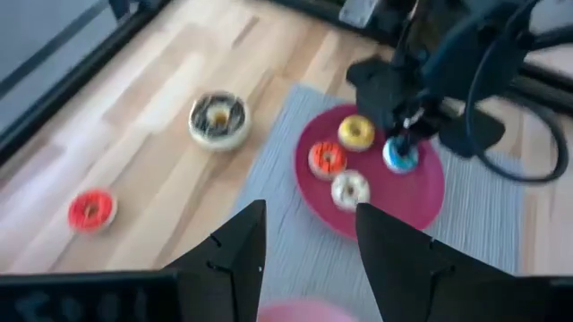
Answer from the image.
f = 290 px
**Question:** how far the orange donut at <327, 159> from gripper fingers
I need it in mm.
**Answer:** The fingertips are 272mm from the orange donut at <327, 159>.

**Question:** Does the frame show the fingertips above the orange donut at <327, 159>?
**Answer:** No.

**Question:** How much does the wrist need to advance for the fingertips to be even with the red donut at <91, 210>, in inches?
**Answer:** 7.7in ahead.

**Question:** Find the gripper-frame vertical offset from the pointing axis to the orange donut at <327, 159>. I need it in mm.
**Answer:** For the arm to point straight at the orange donut at <327, 159>, its up/down shift in the tool frame is 68mm down.

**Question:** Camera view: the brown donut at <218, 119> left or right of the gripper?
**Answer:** It's left for the brown donut at <218, 119>.

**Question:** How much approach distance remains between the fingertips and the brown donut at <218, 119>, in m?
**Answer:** Still 0.282m.

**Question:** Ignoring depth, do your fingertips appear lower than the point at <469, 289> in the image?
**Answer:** No.

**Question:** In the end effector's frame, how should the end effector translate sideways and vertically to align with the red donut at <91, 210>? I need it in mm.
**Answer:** To line the gripper up with the red donut at <91, 210> in its own frame, it should move 237mm left and 107mm down.

